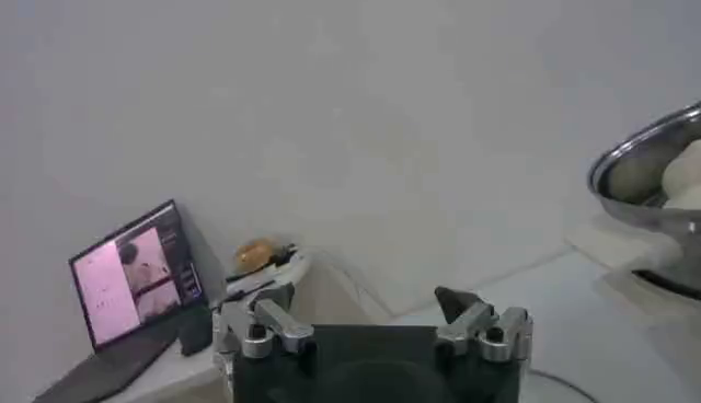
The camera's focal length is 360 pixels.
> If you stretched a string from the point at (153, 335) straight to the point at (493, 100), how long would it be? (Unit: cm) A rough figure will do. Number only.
79
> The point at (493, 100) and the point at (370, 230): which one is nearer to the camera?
point at (493, 100)
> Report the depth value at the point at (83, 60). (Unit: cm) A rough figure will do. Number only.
79
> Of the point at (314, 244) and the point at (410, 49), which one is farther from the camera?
point at (314, 244)
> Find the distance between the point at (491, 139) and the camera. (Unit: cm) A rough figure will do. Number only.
64
